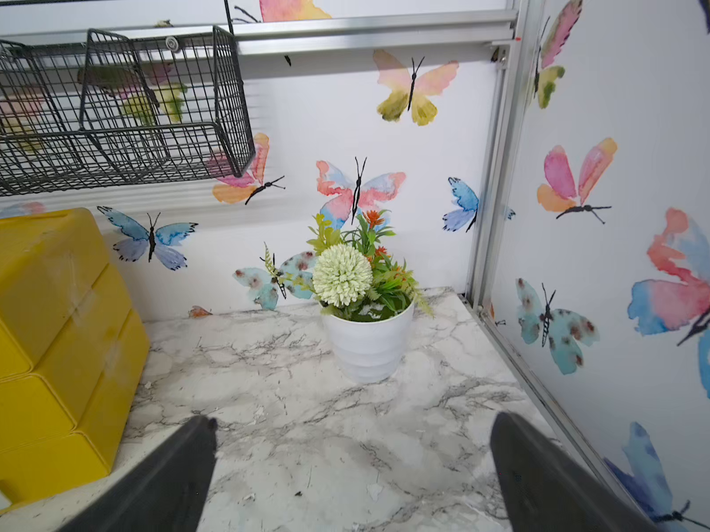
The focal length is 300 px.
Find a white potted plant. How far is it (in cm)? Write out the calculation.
Pixel: (368, 340)
Opposite edges: (321, 310), (407, 270)
Size in the image = √((407 - 321)² + (310 - 270)²) = 95 px
Actual size ≈ 10.8 cm
Distance = focal length × actual size / size in the image = 300 × 10.8 / 95 = 34.1 cm
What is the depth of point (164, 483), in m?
0.072
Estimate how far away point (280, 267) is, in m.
0.533
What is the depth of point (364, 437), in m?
0.347
